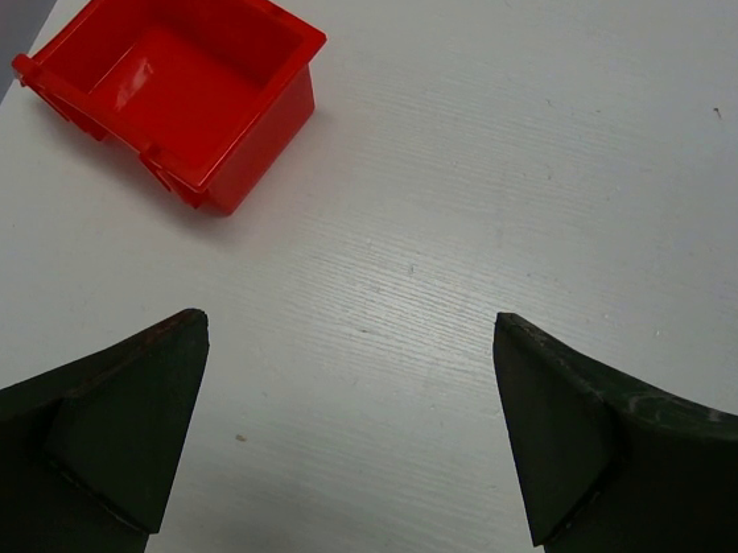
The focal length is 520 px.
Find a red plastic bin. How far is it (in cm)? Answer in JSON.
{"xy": [178, 62], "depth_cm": 38.3}
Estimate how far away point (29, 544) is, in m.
0.075
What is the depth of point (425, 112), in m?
0.378
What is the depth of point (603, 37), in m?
0.395
